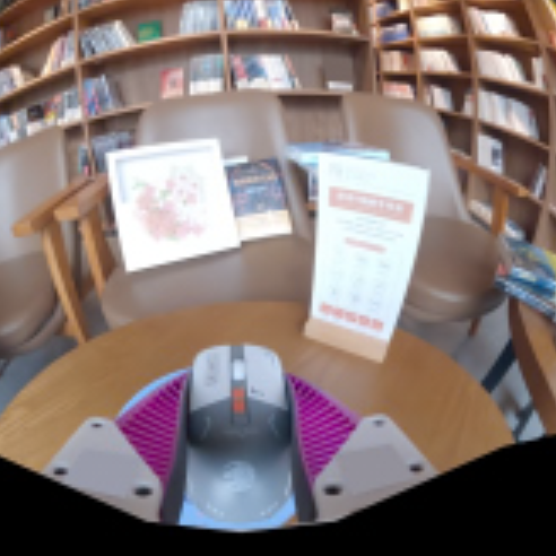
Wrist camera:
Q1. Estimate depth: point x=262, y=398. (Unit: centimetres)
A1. 12.3 centimetres

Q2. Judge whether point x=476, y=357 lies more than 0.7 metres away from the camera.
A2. yes

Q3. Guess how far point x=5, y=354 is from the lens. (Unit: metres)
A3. 0.455 metres

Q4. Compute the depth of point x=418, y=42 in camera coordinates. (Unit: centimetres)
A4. 183.4 centimetres

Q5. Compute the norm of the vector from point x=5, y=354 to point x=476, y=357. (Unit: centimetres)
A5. 154.6 centimetres

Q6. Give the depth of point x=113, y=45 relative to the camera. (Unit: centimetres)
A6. 104.4 centimetres

